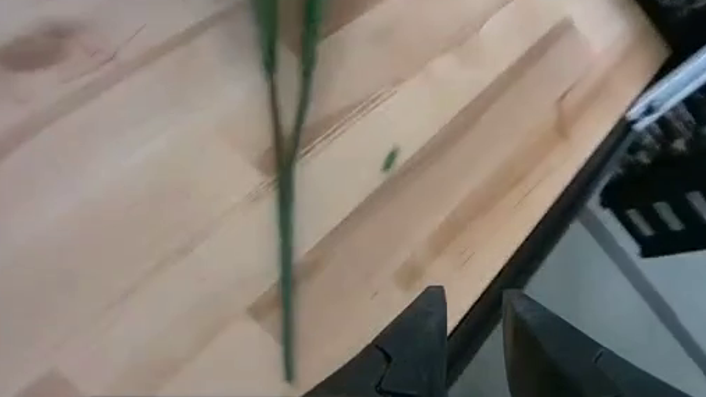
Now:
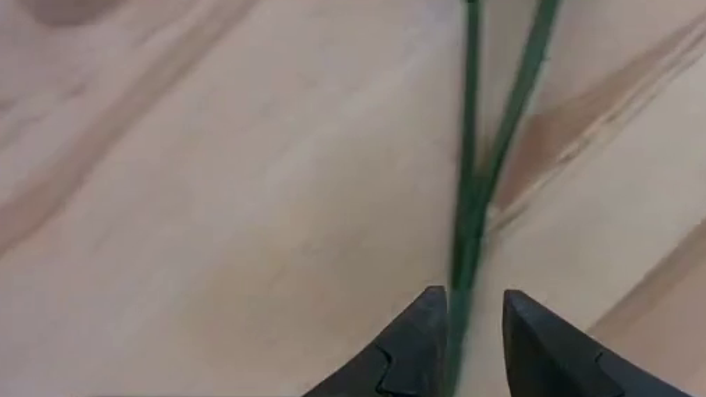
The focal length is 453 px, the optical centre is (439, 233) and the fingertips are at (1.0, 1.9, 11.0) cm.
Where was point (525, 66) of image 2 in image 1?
[302, 103]
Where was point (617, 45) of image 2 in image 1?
[333, 102]
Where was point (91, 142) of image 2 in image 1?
[27, 127]
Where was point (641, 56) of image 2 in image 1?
[343, 108]
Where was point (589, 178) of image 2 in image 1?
[319, 163]
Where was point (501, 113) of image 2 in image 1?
[292, 124]
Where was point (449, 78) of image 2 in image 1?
[257, 106]
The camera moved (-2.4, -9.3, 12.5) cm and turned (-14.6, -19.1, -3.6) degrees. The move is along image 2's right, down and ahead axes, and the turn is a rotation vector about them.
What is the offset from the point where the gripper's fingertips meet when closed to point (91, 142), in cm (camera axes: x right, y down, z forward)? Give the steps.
In image 1: (27, 127)
Lens distortion: small
Corrected for the turn = (27, 127) rotated by (14.6, 19.1, 3.6) degrees = (232, 12)
Disparity in x = 232 - 91 = 141 px
Pixels from centre = 232 - 439 = -207 px
Depth = (focal length * move right - pixels from centre * move ahead) / disparity = (453 * (-2.4) - (-207) * 12.5) / 141 = (-1087.2 - (-2587.5)) / 141 = 1500.3 / 141 = 10.6 cm
Right of the camera ~ -8.3 cm
Down from the camera ~ -2.2 cm
From the fingertips = (right, down, depth) - fingertips = (-8.3, -2.2, 10.6) - (1.0, 1.9, 11.0) = (-9.3, -4.1, -0.4) cm
Would closing now pinch that exact spot? no
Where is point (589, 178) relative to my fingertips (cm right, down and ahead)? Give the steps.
In image 1: (319, 163)
Lens distortion: small
Corrected for the turn = (319, 163) rotated by (14.6, 19.1, 3.6) degrees = (479, 37)
Disparity in y = 37 - 178 = -141 px
Pixels from centre = 37 - 233 = -196 px
Depth = (focal length * move down - pixels from centre * move ahead) / disparity = (453 * (-9.3) - (-196) * 12.5) / (-141) = (-4212.9 - (-2450)) / (-141) = -1762.9 / (-141) = 12.5 cm
Right of the camera = (x - centre x) * depth / focal length = (589 - 439) * 12.5 / 453 = 4.1 cm
Down from the camera = (y - centre y) * depth / focal length = (178 - 233) * 12.5 / 453 = -1.5 cm
From the fingertips = (right, down, depth) - fingertips = (4.1, -1.5, 12.5) - (1.0, 1.9, 11.0) = (3.1, -3.4, 1.5) cm
Would closing now pinch that exact spot? no
